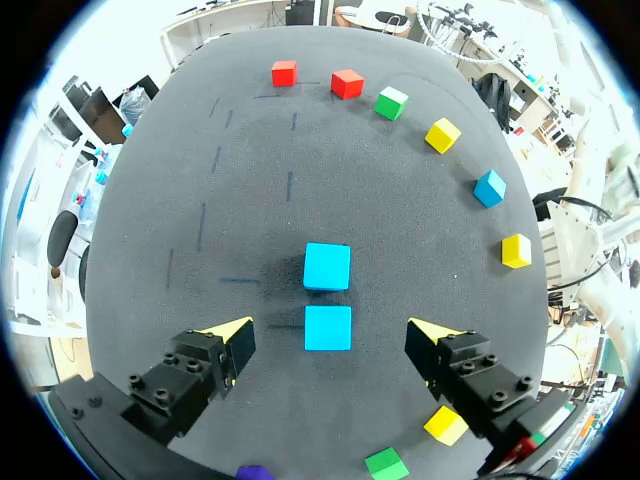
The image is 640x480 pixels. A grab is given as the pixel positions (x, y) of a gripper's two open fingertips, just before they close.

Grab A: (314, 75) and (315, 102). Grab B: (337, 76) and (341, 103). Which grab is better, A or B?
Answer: B

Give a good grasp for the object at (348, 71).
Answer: [[317, 92], [367, 84]]

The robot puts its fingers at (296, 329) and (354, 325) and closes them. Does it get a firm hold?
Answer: Yes

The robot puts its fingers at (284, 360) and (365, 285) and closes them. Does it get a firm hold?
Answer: No

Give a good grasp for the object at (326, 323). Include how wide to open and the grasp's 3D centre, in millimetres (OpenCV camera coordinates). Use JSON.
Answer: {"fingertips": [[291, 323], [359, 323]], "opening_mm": 53, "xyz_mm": [-3, 61, 153]}

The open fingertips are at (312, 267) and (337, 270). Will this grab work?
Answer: No

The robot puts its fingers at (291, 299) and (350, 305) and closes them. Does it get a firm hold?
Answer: No

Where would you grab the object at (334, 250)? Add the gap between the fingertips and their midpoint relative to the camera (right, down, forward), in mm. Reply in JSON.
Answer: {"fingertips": [[291, 269], [358, 272]], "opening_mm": 52, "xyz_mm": [-3, 20, 163]}

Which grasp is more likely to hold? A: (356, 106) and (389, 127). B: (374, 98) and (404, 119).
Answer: B

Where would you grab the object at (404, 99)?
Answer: [[371, 99], [407, 118]]

